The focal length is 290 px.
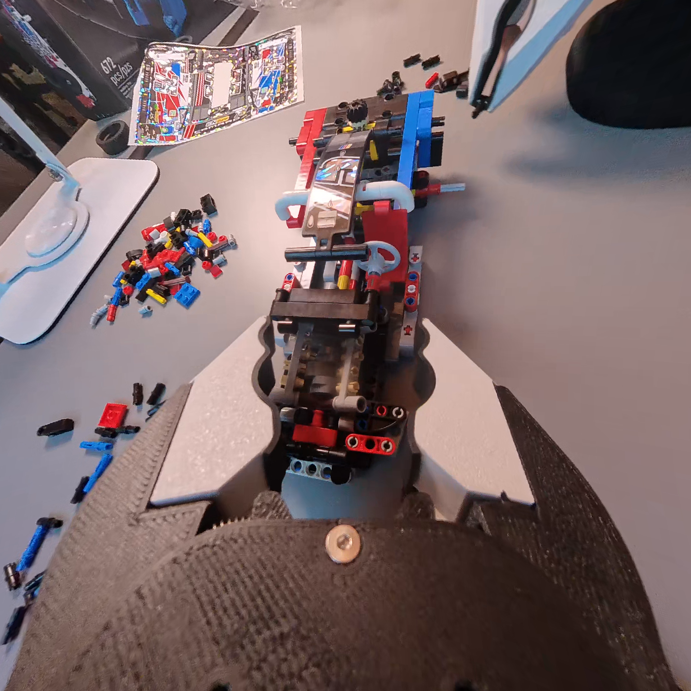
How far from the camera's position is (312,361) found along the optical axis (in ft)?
0.470

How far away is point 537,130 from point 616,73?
0.048 m

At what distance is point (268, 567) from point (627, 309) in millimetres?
203

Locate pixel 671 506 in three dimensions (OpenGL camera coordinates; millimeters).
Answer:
(137, -68, -122)

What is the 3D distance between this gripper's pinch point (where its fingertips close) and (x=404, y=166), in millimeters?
91

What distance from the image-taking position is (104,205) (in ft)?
1.017

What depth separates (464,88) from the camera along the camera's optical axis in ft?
0.783

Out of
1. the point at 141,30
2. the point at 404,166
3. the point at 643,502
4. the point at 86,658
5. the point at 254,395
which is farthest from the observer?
the point at 141,30

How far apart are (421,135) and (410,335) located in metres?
0.120

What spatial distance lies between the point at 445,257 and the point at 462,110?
14.6 cm

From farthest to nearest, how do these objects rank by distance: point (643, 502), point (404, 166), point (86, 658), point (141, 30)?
point (141, 30) > point (404, 166) > point (643, 502) > point (86, 658)

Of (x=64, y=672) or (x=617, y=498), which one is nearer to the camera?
(x=64, y=672)

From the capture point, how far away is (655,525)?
0.121 m

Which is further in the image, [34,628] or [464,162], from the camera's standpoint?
[464,162]

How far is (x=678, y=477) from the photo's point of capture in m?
0.125

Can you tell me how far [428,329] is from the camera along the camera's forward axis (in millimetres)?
120

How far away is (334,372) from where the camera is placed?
13.9 centimetres

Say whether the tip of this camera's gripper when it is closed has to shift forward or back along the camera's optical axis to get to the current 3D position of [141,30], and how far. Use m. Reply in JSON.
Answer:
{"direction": "forward", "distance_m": 0.211}

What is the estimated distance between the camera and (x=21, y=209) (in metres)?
0.359

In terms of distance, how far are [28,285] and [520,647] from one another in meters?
0.433

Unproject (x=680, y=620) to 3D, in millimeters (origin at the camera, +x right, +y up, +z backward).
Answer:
(127, -104, -110)

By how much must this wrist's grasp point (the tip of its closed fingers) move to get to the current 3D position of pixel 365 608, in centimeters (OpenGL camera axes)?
(0.3, -5.3, 11.0)

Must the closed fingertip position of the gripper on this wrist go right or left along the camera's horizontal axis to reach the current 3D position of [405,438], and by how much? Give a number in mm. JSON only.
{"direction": "right", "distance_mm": 33}

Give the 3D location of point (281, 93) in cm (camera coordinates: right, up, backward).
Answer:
(-6.9, 27.4, -31.5)

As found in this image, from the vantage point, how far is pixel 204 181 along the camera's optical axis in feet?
0.952

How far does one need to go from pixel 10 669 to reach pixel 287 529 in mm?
257

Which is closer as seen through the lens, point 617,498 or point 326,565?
point 326,565
